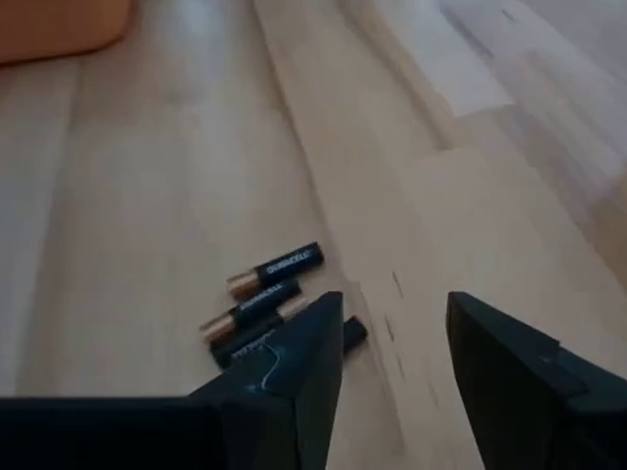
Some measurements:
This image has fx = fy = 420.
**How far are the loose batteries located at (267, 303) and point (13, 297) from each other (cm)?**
Approximately 12 cm.

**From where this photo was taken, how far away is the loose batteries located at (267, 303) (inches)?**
Approximately 7 in.

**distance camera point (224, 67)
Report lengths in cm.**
Approximately 31 cm.

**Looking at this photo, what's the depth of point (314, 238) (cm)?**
Approximately 20 cm.

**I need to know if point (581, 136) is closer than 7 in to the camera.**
No.

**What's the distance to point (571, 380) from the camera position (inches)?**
Approximately 2 in.

